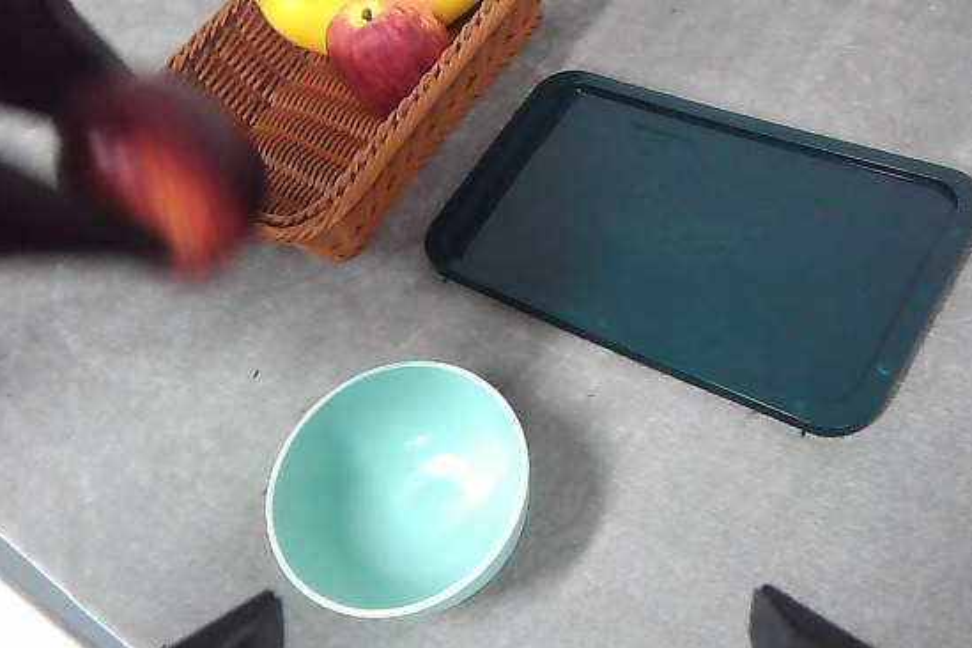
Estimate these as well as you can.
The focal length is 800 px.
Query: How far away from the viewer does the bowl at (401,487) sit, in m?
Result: 0.408
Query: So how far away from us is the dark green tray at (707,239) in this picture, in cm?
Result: 43.2
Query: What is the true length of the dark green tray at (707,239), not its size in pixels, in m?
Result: 0.274
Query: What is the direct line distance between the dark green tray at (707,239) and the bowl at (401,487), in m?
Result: 0.211
